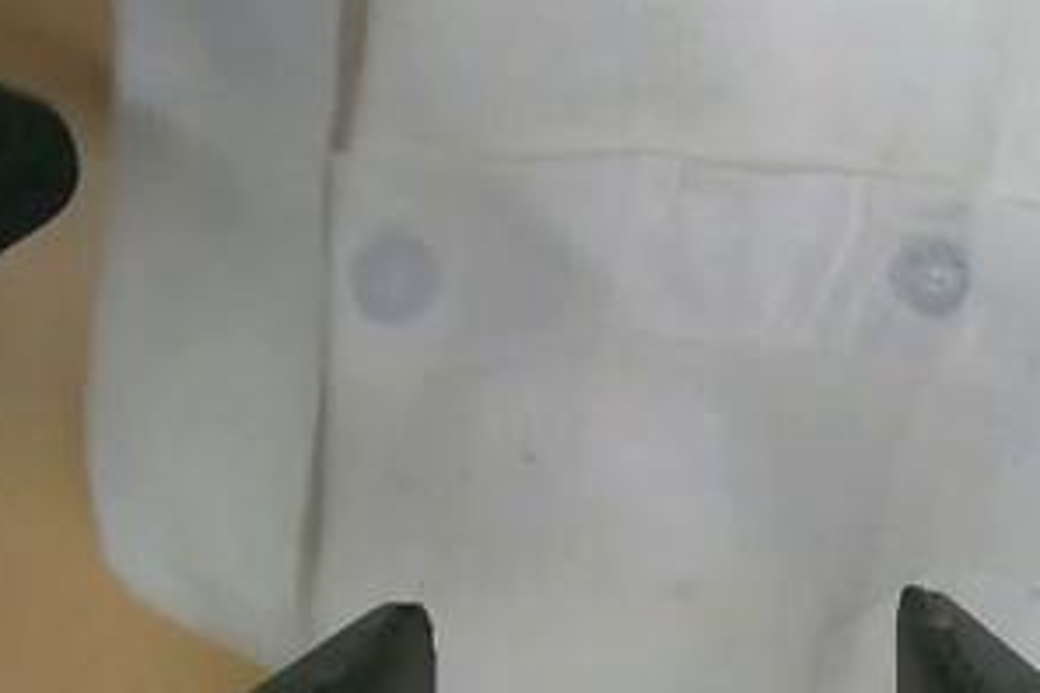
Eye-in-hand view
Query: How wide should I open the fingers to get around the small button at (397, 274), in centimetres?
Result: 1.6
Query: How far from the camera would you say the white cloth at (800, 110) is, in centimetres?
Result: 21.3
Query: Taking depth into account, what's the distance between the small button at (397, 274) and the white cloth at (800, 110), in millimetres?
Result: 70
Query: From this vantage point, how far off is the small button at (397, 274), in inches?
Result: 8.9
